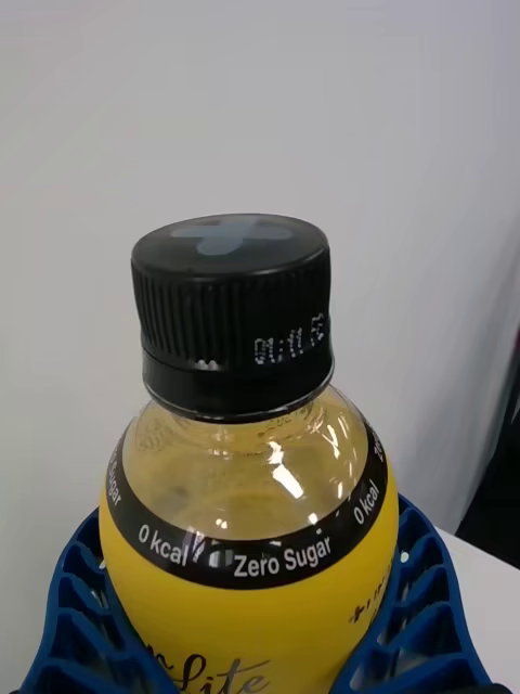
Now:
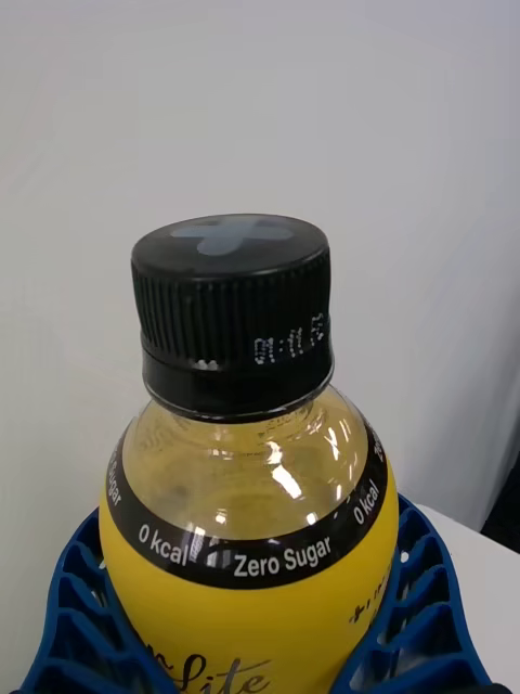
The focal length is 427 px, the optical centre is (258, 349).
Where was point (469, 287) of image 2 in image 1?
[433, 325]
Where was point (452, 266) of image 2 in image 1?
[416, 311]
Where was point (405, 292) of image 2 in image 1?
[374, 340]
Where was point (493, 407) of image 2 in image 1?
[462, 420]
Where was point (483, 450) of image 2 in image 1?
[455, 459]
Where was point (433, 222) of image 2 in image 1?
[397, 280]
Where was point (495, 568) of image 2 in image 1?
[460, 568]
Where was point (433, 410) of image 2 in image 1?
[405, 431]
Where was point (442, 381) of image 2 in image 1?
[412, 406]
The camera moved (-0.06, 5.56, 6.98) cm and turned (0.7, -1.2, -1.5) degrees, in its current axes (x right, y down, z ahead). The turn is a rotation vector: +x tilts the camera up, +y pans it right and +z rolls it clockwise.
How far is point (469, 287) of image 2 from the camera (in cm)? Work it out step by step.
In image 1: (433, 325)
Lens distortion: small
With the camera's turn undone = (433, 325) rotated by (-0.7, 1.2, 1.5) degrees = (444, 335)
Disparity in y = 335 - 287 = 48 px
Pixels from centre = 335 - 349 = -14 px
Depth = (focal length * move down - pixels from centre * move ahead) / disparity = (427 * 5.56 - (-14) * 6.98) / 48 = (2374.12 - (-97.72)) / 48 = 2471.84 / 48 = 51.5 cm
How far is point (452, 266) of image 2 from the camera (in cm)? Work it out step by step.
In image 1: (416, 311)
Lens distortion: small
With the camera's turn undone = (416, 311) rotated by (-0.7, 1.2, 1.5) degrees = (427, 320)
Disparity in y = 320 - 266 = 54 px
Pixels from centre = 320 - 349 = -29 px
Depth = (focal length * move down - pixels from centre * move ahead) / disparity = (427 * 5.56 - (-29) * 6.98) / 54 = (2374.12 - (-202.42)) / 54 = 2576.54 / 54 = 47.7 cm
